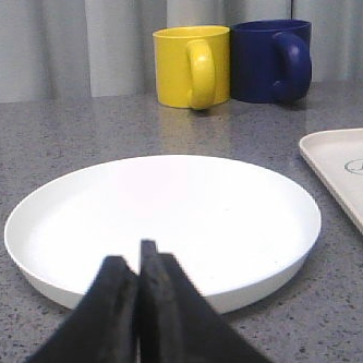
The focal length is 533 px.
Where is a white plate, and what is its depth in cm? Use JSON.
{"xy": [162, 208], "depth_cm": 37.0}
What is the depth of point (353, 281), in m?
0.275
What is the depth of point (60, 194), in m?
0.378
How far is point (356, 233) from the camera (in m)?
0.320
